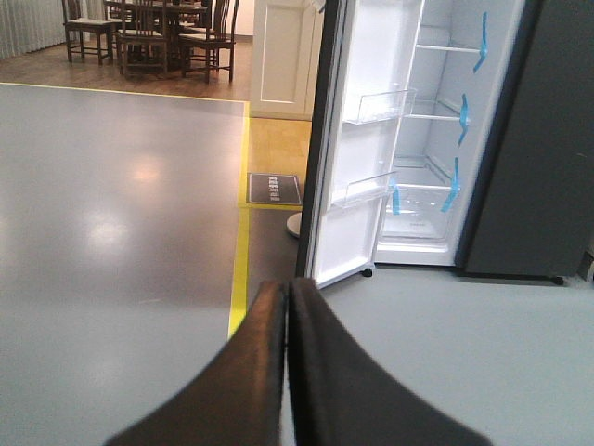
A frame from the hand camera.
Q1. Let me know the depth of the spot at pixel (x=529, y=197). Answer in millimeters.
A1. Depth: 1715 mm.

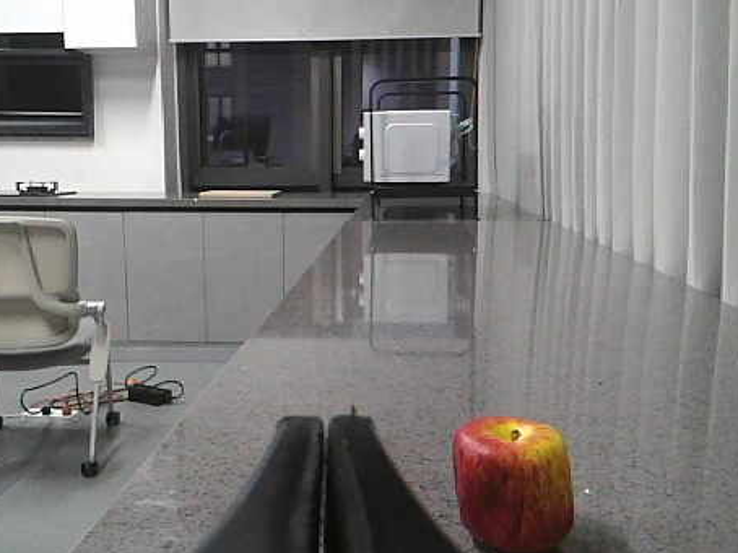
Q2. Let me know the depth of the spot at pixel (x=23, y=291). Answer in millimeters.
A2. Depth: 2525 mm.

